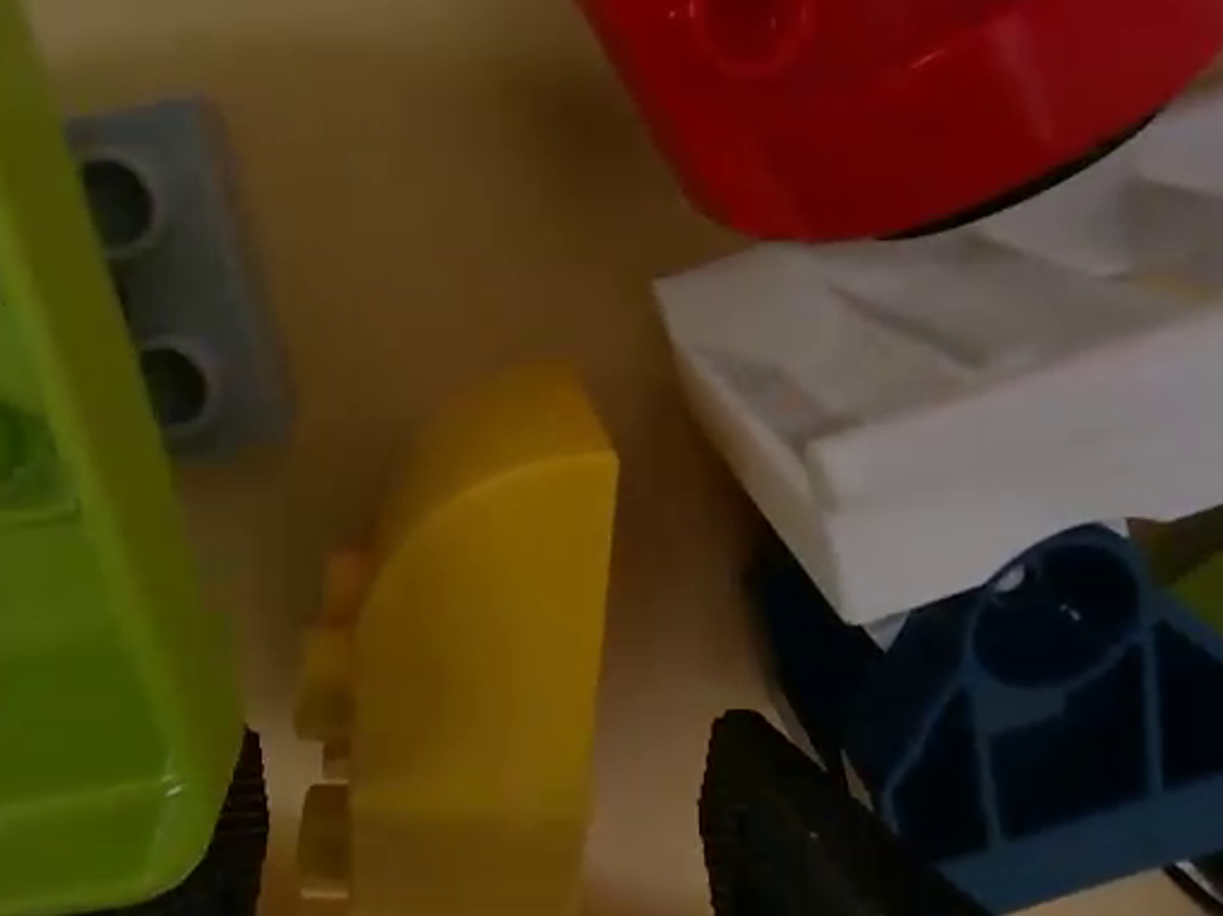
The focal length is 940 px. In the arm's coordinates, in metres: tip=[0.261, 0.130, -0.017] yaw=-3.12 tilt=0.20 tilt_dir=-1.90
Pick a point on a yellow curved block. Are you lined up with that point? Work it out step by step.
Yellow curved block: at (491, 688)
Going straight down, the gripper lands at: (489, 770)
Gap right in the image ≈ -0.001 m
Gap up in the image ≈ 0.017 m
Image right, in the arm's axes = (cos(yaw), sin(yaw)) = (cos(-3.12), sin(-3.12)) = (-1.000, -0.022)
Image up, in the arm's axes = (-sin(yaw), cos(yaw)) = (0.022, -1.000)
Move = gap right × image right + gap up × image up = -0.001 × (-1.000, -0.022) + 0.017 × (0.022, -1.000) = (0.001, -0.017) m
Target = tip + move = (0.261, 0.130) + (0.001, -0.017) = (0.262, 0.113) m
Distance to move = √(0.001² + (-0.017)²) = 0.017 m
Lined up (within 0.02 m)? 0.017 < 0.02, so yes
